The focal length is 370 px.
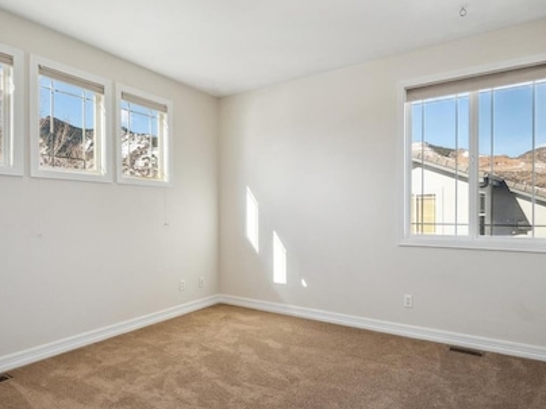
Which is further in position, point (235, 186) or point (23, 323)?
point (235, 186)

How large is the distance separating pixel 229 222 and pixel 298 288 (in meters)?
1.34

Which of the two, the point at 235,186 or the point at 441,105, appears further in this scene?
the point at 235,186

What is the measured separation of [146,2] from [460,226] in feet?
10.9

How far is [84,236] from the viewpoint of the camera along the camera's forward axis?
3.59 m

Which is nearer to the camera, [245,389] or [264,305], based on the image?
[245,389]

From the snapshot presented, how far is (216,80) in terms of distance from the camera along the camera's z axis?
14.9ft

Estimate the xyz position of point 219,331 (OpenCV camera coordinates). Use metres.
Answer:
(-0.55, 1.32, 3.87)

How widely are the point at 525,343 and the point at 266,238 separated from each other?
9.30ft

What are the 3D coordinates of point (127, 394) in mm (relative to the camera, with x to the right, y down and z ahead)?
(-989, 1305, 2563)

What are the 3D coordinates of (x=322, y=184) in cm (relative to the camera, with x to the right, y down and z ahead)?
(57, -23, 427)

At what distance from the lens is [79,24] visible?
10.8 feet

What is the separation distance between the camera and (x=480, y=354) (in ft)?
10.3

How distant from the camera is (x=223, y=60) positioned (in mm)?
3946

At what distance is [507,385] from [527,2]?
113 inches

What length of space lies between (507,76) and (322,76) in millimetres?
1857

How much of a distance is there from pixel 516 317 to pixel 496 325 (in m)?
0.18

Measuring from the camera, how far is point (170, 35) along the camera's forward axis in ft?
11.3

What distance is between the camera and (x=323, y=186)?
426 cm

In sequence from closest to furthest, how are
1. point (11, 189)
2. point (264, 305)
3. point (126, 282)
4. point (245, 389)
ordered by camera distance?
point (245, 389)
point (11, 189)
point (126, 282)
point (264, 305)

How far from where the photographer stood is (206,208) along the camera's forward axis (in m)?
4.97

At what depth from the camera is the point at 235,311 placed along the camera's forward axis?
4645mm

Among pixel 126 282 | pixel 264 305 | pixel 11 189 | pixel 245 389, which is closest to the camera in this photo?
pixel 245 389
